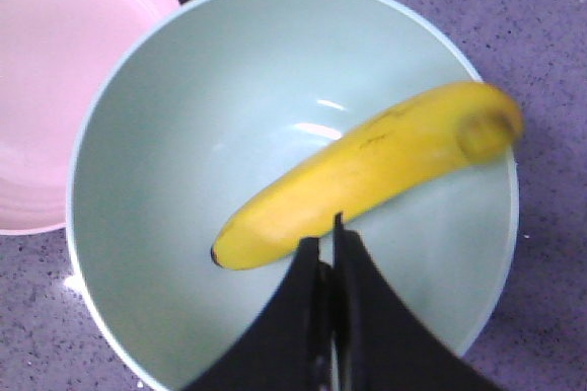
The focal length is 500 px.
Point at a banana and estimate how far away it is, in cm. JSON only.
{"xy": [456, 126], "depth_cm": 21.3}
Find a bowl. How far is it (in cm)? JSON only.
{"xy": [265, 67], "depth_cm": 28.8}
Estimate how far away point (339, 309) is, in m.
0.096
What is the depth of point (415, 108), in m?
0.224
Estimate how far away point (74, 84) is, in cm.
33.0
